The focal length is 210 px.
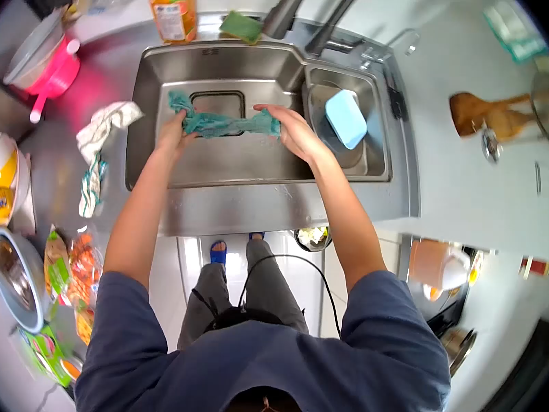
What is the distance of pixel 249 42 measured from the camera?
1.457 feet

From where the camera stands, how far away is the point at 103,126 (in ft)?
1.14

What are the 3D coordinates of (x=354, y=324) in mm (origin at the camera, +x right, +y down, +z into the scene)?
(111, 161, 240)

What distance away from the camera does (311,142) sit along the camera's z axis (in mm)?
351

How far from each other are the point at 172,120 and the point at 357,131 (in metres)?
0.53

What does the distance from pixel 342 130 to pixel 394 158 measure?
0.19m

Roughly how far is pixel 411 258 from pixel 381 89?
0.56 meters

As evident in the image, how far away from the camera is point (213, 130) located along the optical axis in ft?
1.29

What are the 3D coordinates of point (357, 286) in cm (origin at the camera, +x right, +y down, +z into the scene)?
(12.9, 12.3, 29.2)

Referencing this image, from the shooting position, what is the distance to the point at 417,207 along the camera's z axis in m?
0.55

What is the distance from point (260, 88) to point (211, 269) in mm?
701

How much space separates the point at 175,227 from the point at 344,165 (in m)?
0.52

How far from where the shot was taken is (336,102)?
550 millimetres

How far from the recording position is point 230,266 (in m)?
1.96

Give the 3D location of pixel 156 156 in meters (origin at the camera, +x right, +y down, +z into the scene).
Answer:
(-0.210, -0.089, 0.327)

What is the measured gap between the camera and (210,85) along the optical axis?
0.61 metres

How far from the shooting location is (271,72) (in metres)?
0.61
